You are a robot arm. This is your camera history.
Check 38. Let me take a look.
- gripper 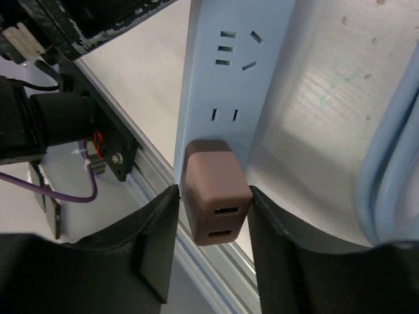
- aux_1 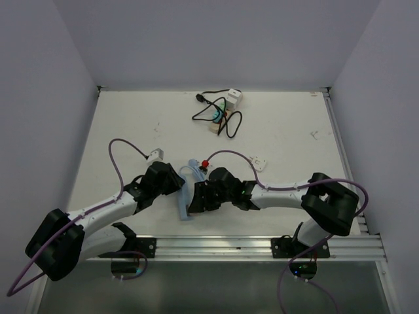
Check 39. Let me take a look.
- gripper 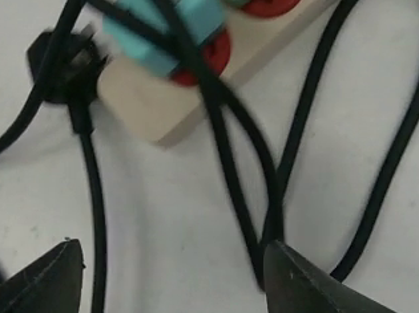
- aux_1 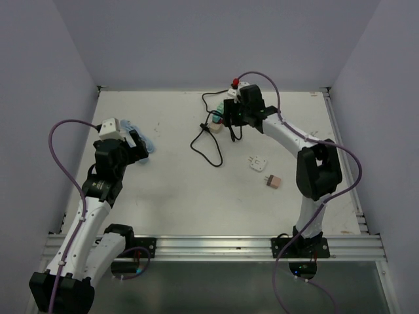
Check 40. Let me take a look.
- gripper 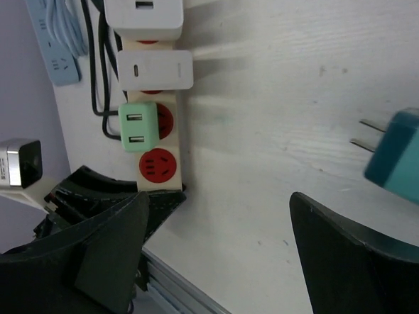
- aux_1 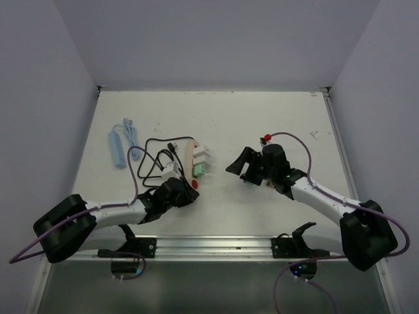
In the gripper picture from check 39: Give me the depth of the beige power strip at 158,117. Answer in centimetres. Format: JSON {"estimate_cm": 24.8}
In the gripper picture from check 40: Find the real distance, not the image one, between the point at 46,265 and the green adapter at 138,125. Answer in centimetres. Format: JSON {"estimate_cm": 16.7}
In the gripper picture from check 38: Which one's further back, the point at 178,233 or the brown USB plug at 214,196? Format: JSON {"estimate": "point at 178,233"}
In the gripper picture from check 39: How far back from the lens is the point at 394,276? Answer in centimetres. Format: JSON {"estimate_cm": 25.4}
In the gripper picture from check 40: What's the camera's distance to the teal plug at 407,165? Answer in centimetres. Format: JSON {"estimate_cm": 12.5}
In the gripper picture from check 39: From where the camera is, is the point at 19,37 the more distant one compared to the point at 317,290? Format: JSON {"estimate": true}
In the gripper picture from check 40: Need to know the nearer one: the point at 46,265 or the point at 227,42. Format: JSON {"estimate": "point at 46,265"}
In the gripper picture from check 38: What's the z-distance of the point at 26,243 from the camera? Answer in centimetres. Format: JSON {"estimate_cm": 3.6}
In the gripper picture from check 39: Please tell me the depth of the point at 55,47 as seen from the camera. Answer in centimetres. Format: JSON {"estimate_cm": 23.8}
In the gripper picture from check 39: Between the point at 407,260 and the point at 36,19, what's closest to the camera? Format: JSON {"estimate": "point at 407,260"}
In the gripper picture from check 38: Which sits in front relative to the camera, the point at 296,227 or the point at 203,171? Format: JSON {"estimate": "point at 296,227"}
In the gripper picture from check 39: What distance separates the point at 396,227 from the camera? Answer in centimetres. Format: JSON {"estimate_cm": 25.4}
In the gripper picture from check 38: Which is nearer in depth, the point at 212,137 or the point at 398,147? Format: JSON {"estimate": "point at 398,147"}
